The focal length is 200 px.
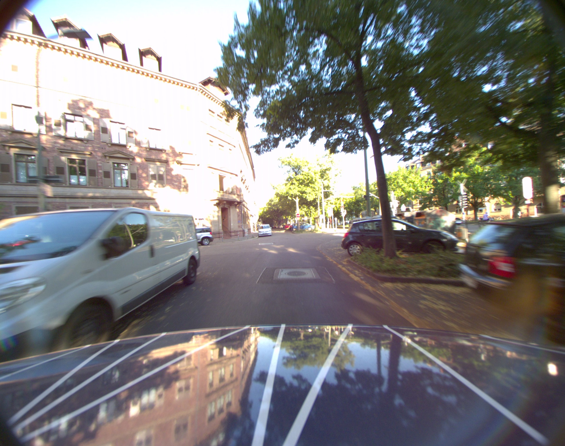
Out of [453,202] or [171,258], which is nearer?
[171,258]

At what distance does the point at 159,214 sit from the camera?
63.6 ft

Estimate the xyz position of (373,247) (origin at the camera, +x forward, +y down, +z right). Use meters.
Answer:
(7.57, 0.86, 3.42)

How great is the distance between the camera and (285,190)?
3108cm

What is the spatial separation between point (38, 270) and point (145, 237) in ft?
4.90

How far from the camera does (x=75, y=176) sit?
16652 mm

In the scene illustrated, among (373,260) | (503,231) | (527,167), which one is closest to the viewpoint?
(503,231)

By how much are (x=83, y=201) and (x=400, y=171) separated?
42477mm

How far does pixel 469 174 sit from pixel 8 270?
5399 centimetres

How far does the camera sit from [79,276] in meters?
2.36

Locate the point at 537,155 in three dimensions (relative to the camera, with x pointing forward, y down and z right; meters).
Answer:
(6.49, -2.29, 8.30)

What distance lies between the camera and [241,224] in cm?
2692

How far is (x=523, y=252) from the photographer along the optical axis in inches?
93.8

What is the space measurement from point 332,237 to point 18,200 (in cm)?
2461

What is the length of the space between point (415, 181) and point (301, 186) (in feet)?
74.6

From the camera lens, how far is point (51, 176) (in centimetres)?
1576

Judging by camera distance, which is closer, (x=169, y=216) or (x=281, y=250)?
(x=281, y=250)

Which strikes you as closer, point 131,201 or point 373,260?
point 373,260

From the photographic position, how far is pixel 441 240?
6.63 metres

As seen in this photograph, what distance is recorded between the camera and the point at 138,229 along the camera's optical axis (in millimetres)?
3532

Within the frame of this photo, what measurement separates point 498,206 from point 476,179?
17.0 meters

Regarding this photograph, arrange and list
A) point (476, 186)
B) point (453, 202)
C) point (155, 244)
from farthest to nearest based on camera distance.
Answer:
point (453, 202) > point (476, 186) > point (155, 244)

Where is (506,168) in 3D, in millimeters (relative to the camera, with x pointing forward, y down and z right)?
(7213, -2067, 8094)
